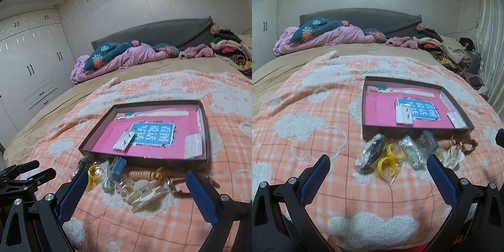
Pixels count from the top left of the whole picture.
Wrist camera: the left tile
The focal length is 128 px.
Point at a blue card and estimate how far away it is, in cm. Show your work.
Pixel: (155, 134)
Endpoints: (135, 133), (173, 134)
Apparent size = √((173 - 135)² + (134 - 133)²) = 38 px
True size ≈ 10.3 cm
Distance from the camera = focal length × true size / apparent size = 128 × 10.3 / 38 = 34.7 cm
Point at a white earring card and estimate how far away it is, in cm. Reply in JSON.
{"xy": [123, 143], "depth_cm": 32.2}
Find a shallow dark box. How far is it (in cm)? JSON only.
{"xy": [144, 161], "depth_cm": 24.2}
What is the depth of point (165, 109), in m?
0.401
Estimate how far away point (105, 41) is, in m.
1.837
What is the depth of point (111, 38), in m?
1.778
